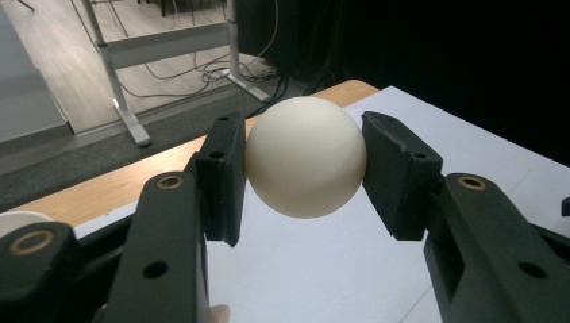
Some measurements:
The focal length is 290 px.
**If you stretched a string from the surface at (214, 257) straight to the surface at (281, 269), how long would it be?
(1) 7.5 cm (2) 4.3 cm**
1

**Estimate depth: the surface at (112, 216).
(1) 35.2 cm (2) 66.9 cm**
1

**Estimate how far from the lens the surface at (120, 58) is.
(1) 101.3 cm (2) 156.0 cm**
2

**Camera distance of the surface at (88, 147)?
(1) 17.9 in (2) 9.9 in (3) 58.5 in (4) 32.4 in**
3

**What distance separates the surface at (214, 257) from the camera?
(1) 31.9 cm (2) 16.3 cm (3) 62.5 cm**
1

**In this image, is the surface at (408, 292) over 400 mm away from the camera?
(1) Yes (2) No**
2

